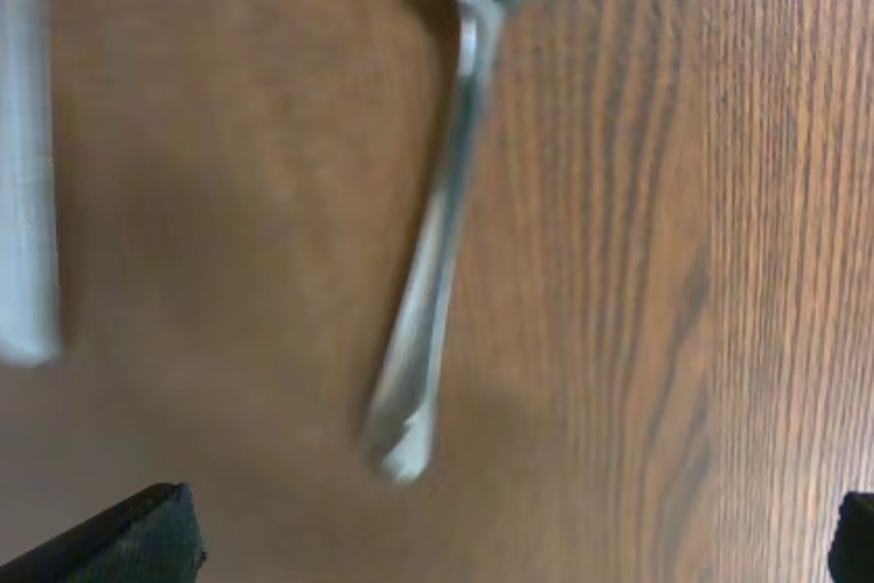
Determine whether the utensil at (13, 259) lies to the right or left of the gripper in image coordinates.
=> left
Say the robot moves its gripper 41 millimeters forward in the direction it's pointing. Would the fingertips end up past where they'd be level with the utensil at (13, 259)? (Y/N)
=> N
